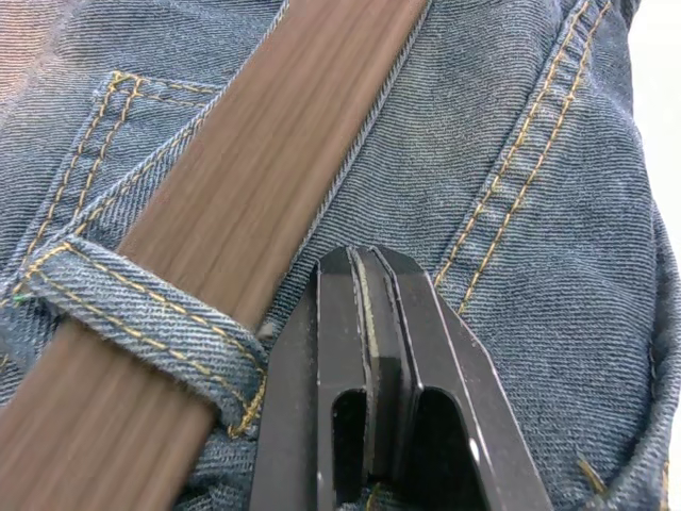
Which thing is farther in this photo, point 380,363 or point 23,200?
point 23,200

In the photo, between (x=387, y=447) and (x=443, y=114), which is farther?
(x=443, y=114)

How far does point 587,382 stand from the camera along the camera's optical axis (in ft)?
0.260

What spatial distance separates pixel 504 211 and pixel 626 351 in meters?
0.038

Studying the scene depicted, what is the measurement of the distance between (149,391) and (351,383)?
3.9 cm

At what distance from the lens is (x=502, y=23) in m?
0.111

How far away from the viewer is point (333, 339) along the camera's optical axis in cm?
6.2

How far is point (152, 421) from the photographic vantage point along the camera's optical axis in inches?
2.81

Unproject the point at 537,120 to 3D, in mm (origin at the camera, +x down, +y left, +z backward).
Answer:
(-33, -49, -102)

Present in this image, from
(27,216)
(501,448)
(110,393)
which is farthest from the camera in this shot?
(27,216)

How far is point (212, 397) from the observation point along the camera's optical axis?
7.2 cm

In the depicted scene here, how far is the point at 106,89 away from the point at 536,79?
11.7 centimetres

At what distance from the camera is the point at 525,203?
0.100m

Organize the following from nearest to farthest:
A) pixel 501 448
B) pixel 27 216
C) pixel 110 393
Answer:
pixel 501 448 → pixel 110 393 → pixel 27 216

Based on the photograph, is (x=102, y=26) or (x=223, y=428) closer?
(x=223, y=428)

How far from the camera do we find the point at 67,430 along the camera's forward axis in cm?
7.1

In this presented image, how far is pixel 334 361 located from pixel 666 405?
6.2 centimetres

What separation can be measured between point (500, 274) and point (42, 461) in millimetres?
93

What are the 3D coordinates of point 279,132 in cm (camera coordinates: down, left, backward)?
(-2.9, 1.4, -9.8)

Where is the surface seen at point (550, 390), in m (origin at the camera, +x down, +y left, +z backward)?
(0.026, -0.041, -0.079)

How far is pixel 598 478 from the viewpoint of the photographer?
0.070 m

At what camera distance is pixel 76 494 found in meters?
0.067

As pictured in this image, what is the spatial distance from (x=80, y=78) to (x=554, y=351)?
0.143m
